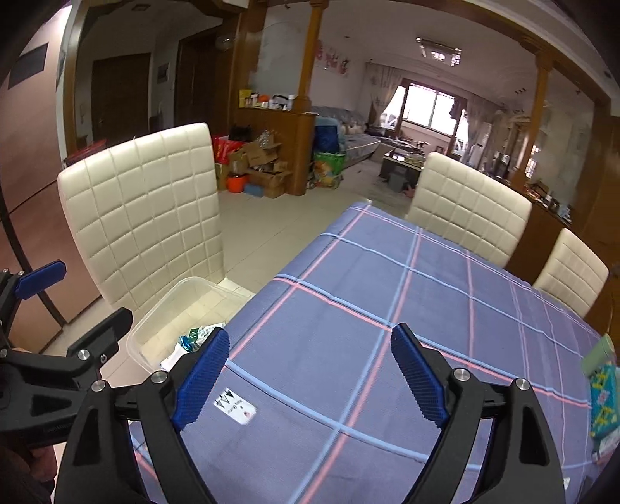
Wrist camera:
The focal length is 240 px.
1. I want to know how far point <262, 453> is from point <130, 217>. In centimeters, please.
Roughly 48.8 centimeters.
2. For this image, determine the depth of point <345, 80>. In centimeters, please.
Looks like 375.3 centimeters.
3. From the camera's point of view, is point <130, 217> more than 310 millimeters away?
Yes.
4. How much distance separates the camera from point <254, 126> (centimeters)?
The depth is 214.1 centimeters.
